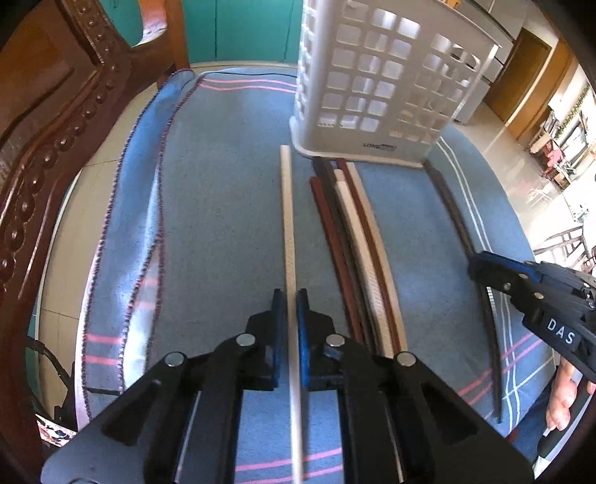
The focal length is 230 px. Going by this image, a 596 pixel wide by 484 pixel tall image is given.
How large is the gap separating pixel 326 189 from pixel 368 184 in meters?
0.038

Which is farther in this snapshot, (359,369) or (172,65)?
(172,65)

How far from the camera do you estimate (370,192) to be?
0.555 feet

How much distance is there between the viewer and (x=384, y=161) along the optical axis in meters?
0.186

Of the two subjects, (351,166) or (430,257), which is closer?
(430,257)

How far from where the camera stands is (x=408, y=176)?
18.5cm

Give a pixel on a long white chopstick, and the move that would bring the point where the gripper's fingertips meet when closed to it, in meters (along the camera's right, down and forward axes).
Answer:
(287, 223), offset (0.000, -0.045, 0.015)

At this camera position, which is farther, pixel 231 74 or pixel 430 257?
pixel 231 74

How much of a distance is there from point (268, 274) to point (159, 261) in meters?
0.066

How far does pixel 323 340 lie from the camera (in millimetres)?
80

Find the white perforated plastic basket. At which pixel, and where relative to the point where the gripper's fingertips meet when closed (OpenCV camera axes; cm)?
[380, 82], offset (6.3, -14.3, -1.1)

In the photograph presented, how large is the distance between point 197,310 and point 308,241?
78mm

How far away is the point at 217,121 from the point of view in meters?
0.176

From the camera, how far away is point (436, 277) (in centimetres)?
14.2

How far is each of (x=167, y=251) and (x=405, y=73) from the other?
0.640 feet

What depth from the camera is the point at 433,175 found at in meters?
0.189

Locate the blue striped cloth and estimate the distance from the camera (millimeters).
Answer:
[224,186], 150 millimeters

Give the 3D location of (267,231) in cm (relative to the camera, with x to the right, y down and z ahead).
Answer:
(-1.3, -0.6, 14.1)

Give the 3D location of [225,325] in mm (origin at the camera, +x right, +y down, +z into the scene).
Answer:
(-33, 45, 112)

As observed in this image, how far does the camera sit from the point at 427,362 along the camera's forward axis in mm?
113
